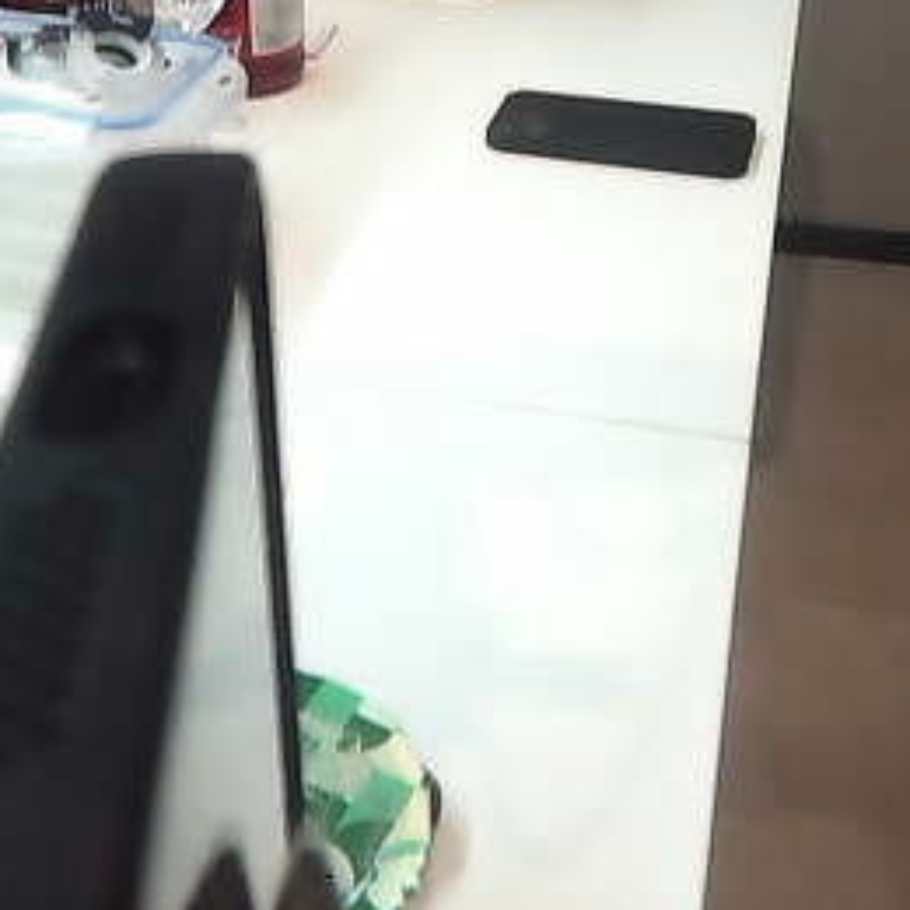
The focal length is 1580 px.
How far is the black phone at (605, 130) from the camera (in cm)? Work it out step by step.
Real span: about 16.2 cm
Edge pixels: (496, 119), (753, 147)
Apparent span = sqrt((753 - 496)^2 + (147 - 119)^2) = 259 px
Depth = focal length * real span / apparent span = 1580 * 16.2 / 259 = 98.8 cm
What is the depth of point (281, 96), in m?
1.092
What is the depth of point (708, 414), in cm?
74.2
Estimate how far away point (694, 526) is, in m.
0.671
